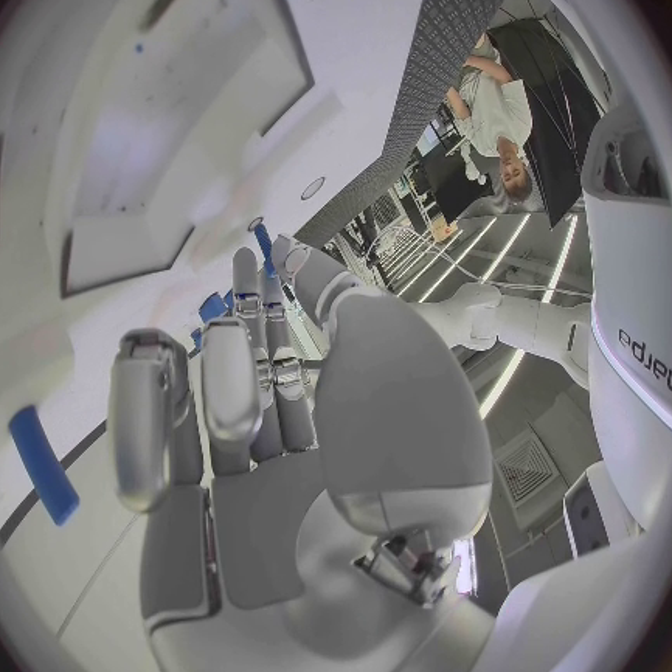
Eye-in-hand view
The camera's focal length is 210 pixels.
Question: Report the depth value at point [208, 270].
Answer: 12.4 cm.

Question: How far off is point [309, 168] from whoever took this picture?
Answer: 11.5 cm.

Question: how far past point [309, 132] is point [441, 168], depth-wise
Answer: 205.5 cm.

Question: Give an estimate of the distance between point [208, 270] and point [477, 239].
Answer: 434.9 cm.

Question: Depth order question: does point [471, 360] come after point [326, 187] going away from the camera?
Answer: Yes.

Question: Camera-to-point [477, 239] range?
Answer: 323.9 cm.

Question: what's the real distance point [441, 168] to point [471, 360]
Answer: 257.3 cm.

